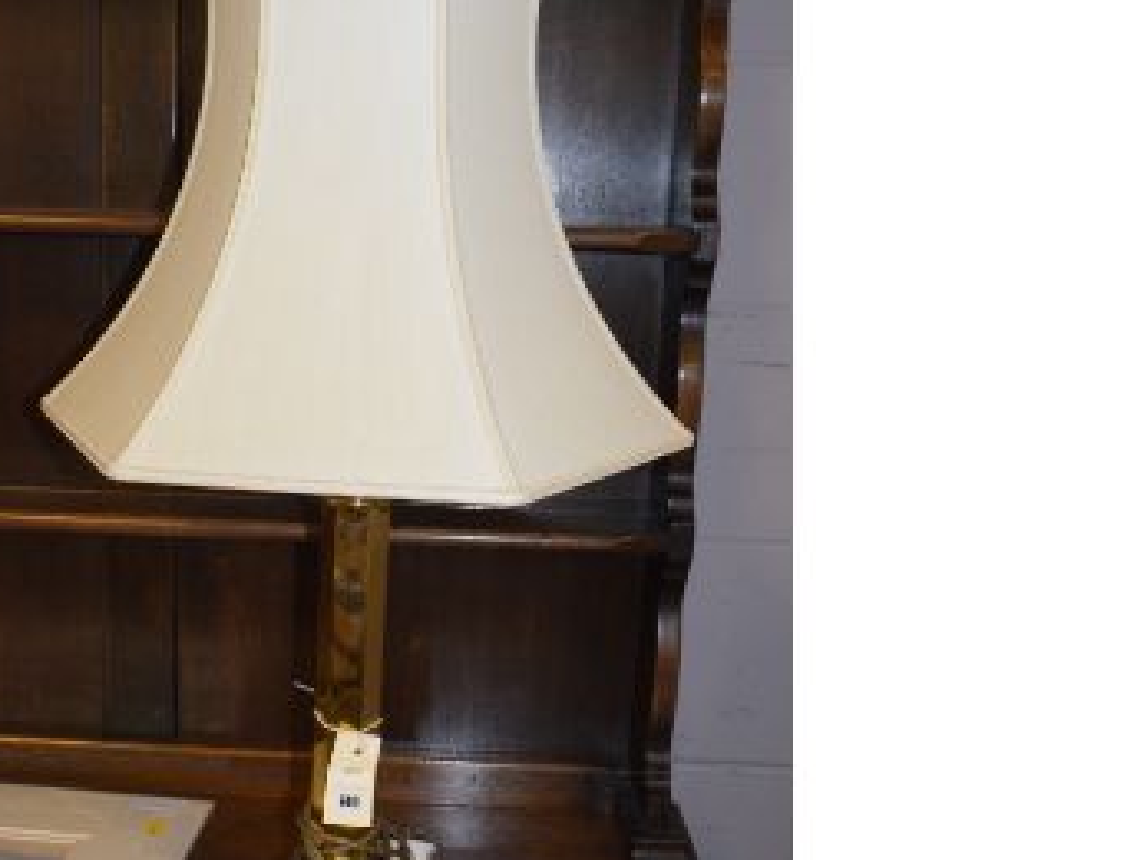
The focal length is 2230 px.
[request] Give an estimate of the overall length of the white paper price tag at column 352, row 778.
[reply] 0.2 ft
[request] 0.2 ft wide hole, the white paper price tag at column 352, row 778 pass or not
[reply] yes
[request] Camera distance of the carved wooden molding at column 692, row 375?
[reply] 5.8 ft
